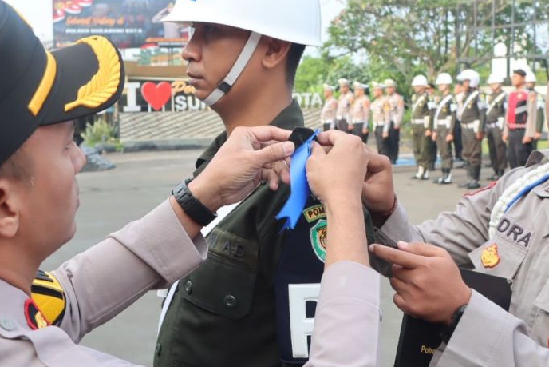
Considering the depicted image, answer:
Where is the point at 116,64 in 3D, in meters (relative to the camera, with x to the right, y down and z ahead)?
(-0.27, -0.20, 1.20)

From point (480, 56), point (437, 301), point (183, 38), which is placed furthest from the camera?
point (183, 38)

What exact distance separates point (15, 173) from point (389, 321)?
15.1ft

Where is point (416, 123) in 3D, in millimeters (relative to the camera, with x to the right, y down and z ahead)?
(2938, -1247, 15269)

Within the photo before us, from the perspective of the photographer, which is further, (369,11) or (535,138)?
(369,11)

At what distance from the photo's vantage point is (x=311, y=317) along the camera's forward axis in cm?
151

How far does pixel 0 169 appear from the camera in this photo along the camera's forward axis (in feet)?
3.46

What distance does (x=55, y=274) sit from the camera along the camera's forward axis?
159cm

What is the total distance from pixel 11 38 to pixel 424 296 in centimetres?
87

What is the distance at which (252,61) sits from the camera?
1959mm

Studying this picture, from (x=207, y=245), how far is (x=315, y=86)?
2820 cm

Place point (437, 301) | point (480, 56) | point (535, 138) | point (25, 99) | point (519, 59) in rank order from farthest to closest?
point (480, 56)
point (519, 59)
point (535, 138)
point (437, 301)
point (25, 99)

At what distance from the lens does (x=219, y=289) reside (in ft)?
5.43

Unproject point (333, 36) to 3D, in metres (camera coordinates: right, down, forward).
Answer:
(2.09, -5.28, 26.13)

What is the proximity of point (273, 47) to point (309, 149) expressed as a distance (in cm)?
58

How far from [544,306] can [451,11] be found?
79.7 feet

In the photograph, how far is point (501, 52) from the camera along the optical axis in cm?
1845

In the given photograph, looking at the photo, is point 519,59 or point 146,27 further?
point 146,27

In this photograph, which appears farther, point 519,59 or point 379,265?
point 519,59

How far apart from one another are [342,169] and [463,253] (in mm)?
824

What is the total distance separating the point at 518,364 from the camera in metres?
1.40

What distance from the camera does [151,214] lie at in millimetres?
1620

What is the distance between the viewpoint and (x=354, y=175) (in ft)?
4.44
